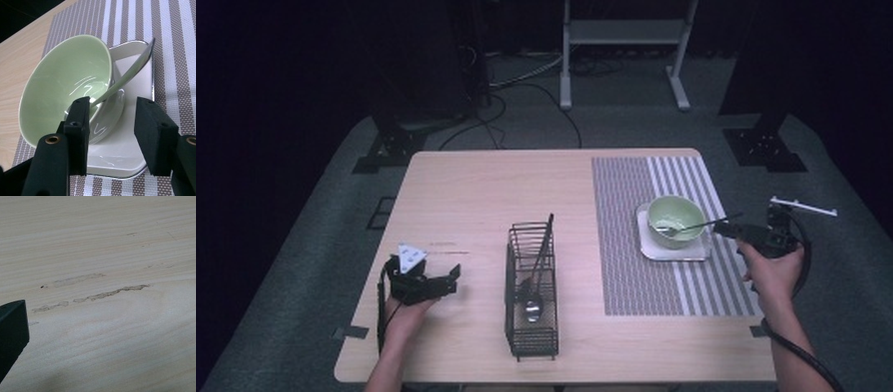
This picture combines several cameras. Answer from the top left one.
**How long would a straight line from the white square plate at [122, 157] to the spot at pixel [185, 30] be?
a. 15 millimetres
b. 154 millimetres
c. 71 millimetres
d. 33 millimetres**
b

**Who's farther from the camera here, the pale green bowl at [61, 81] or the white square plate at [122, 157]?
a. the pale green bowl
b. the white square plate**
a

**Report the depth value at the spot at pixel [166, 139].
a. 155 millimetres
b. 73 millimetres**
b

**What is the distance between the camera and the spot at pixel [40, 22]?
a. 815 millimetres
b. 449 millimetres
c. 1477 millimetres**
b

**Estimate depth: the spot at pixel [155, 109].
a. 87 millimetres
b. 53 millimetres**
a

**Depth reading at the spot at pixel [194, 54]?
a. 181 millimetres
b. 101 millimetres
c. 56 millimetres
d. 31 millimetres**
a

